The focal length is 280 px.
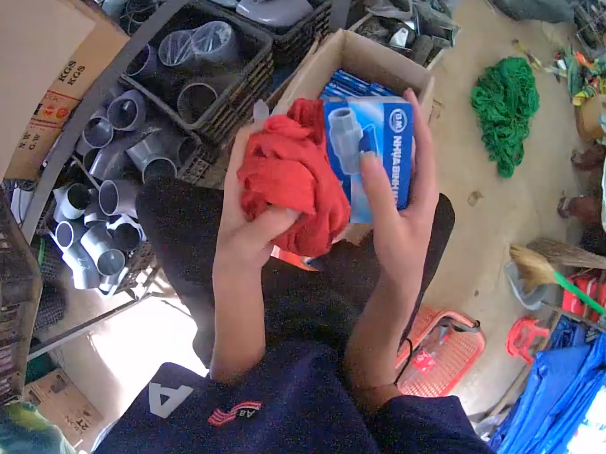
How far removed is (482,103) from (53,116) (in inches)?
55.82

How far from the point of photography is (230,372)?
0.940 ft

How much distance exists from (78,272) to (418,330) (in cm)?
113.1

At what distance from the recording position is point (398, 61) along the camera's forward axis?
0.57 meters

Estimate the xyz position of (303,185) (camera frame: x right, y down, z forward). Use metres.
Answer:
(0.001, -0.027, 0.182)

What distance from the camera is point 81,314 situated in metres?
1.09

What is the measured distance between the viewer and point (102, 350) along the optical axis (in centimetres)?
108.0

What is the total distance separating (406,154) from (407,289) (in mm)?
123

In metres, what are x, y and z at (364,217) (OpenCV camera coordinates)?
(0.050, -0.007, 0.223)

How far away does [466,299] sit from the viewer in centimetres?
109.0

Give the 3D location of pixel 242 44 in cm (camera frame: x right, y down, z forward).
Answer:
(-16.4, -52.0, 66.4)

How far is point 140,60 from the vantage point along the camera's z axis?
65.0cm

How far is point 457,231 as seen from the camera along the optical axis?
3.603ft

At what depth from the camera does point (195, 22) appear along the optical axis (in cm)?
64.0

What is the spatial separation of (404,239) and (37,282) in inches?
62.07

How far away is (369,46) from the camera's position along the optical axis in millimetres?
553
